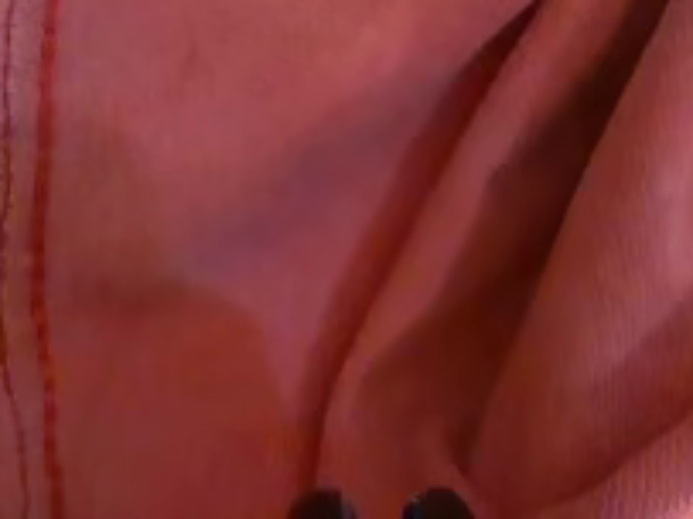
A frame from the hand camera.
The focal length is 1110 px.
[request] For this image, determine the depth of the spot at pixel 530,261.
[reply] That's 16.2 centimetres.
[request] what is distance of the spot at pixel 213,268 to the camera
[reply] That's 15.4 centimetres.
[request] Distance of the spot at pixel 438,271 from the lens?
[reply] Roughly 15.9 centimetres.
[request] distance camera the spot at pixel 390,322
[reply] About 15.9 centimetres from the camera.
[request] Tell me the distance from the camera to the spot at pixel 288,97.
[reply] Around 15.4 centimetres.
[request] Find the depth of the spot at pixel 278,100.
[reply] 15.3 centimetres or so.
